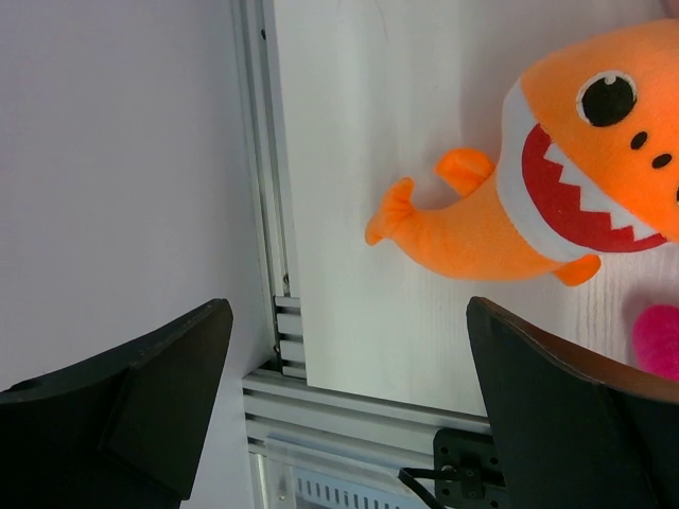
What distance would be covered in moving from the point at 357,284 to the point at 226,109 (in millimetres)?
218

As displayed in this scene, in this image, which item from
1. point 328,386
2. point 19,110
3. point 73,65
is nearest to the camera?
point 19,110

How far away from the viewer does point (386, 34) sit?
0.313 metres

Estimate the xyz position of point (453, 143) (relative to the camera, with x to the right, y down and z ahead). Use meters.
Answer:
(0.081, -0.083, 0.307)

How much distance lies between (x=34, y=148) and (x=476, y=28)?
306 millimetres

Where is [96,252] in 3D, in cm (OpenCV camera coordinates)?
(-18.3, -0.2, 30.3)

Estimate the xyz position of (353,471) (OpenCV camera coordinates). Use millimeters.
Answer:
(9, 211, 402)

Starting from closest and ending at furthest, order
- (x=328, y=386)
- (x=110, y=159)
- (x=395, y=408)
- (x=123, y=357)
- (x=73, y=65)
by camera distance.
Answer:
1. (x=123, y=357)
2. (x=73, y=65)
3. (x=110, y=159)
4. (x=395, y=408)
5. (x=328, y=386)

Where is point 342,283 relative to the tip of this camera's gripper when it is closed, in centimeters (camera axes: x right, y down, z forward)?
(-0.3, 0.6, 22.4)

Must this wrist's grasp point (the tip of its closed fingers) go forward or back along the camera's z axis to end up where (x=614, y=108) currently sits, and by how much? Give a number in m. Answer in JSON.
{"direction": "forward", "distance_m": 0.032}

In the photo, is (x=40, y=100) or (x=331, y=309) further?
(x=331, y=309)

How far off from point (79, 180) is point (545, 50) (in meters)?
0.331

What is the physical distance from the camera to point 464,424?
0.348 m

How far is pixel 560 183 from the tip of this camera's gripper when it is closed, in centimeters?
13.0

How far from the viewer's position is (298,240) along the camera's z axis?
15.12 inches

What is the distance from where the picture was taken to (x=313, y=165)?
1.188ft

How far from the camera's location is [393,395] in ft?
1.225

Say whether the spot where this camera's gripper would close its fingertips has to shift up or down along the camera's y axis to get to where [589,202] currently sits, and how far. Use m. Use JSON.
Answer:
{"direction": "up", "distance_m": 0.045}

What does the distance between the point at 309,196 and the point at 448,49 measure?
161 millimetres

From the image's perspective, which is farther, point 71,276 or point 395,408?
point 395,408

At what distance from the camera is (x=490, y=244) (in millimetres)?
252

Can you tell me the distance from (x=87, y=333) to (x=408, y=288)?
24.7 centimetres

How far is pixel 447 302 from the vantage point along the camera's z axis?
33.4 centimetres

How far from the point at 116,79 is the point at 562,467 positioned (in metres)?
0.362

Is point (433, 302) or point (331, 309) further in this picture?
point (331, 309)

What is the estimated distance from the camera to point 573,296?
0.292 m

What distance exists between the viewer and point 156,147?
345 mm
